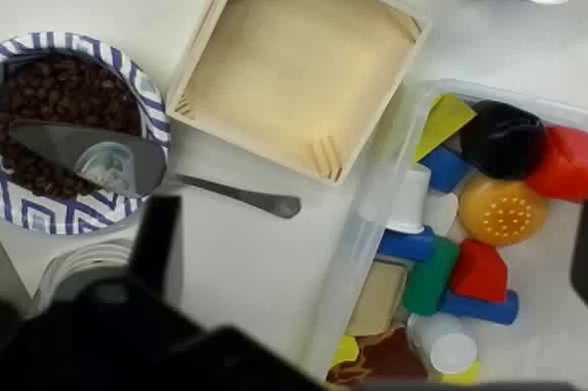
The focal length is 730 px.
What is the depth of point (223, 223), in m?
0.576
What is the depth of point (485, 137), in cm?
52.3
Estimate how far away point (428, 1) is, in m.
0.525
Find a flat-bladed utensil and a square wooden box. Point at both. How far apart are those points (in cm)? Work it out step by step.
Flat-bladed utensil: pixel (114, 161), depth ≈ 53.0 cm
Square wooden box: pixel (297, 61), depth ≈ 53.2 cm
Offset in the image plane ≈ 15.2 cm
Depth offset = 53.2 − 53.0 = 0.2 cm
Distance = √(offset in the image plane² + depth offset²) = √(15.2² + 0.2²) = 15.2 cm
